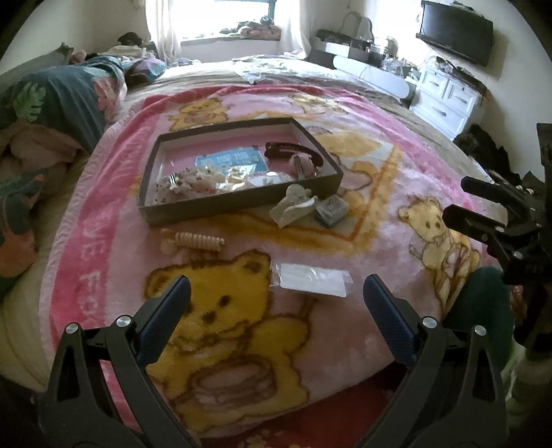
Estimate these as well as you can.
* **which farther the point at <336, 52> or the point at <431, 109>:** The point at <336, 52>
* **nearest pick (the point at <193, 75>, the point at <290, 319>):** The point at <290, 319>
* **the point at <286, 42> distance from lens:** 209.9 centimeters
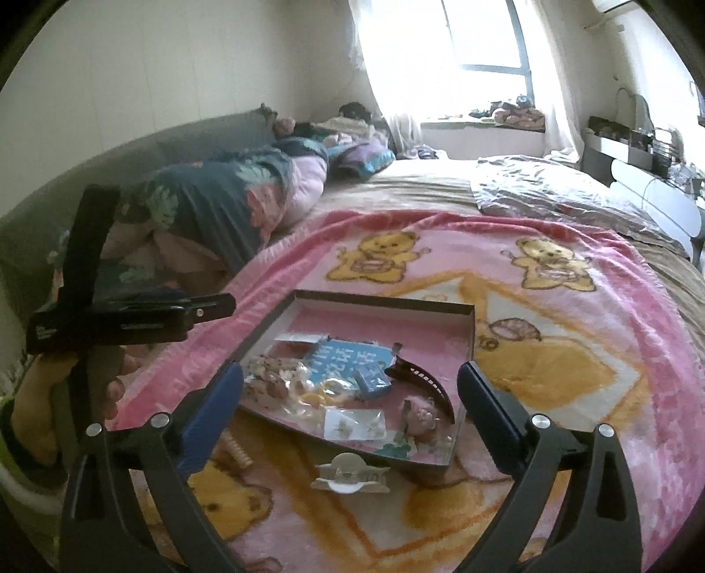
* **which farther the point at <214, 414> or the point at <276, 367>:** The point at <276, 367>
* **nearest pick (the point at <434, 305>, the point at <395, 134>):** The point at <434, 305>
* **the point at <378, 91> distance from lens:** 212.0 centimeters
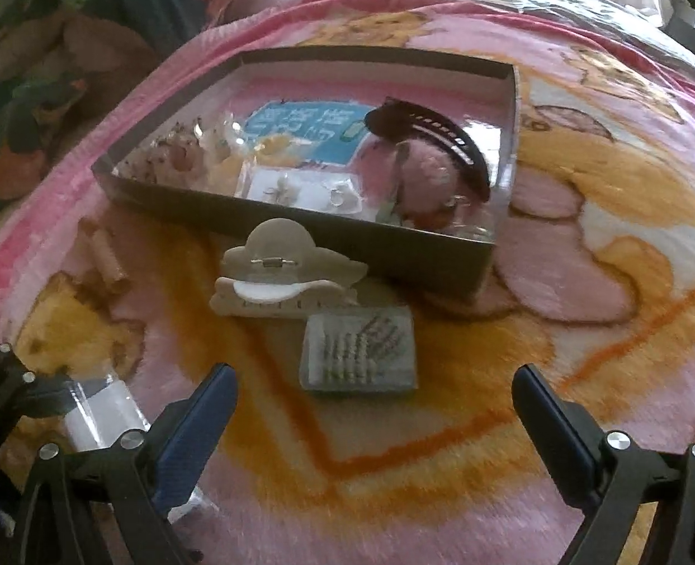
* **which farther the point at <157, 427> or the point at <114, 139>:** The point at <114, 139>
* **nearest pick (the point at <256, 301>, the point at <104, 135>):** The point at <256, 301>
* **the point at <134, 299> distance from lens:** 17.5 centimeters
